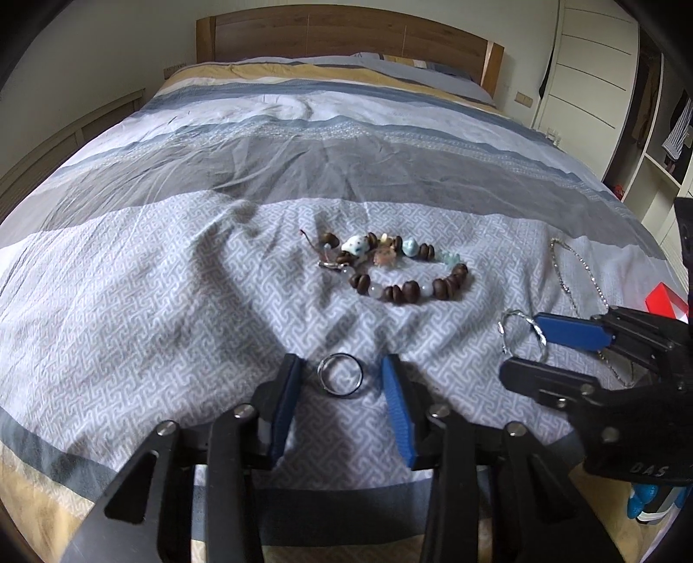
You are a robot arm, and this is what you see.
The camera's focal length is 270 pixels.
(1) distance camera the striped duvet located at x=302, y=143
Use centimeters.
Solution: 25.9 cm.
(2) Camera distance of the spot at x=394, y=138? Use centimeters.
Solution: 30.3 cm.
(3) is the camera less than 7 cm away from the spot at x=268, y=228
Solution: No.
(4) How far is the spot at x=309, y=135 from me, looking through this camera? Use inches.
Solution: 11.1 in.
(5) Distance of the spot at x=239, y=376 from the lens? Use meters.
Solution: 0.097 m.
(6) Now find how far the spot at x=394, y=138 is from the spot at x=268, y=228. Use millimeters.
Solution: 247 mm.
